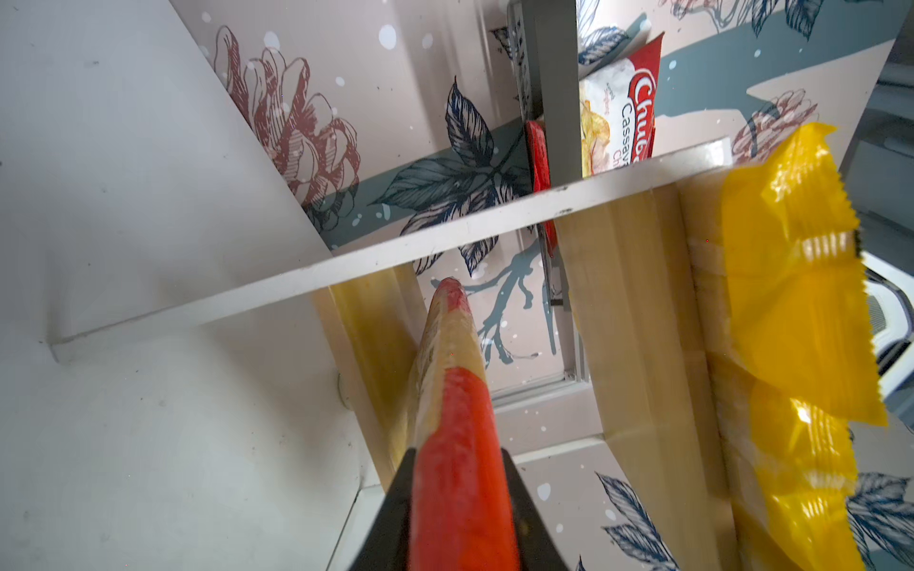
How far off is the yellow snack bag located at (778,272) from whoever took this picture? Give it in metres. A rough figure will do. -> 0.11
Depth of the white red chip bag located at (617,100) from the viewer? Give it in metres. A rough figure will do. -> 0.41
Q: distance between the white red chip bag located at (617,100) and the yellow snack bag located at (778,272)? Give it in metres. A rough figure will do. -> 0.38
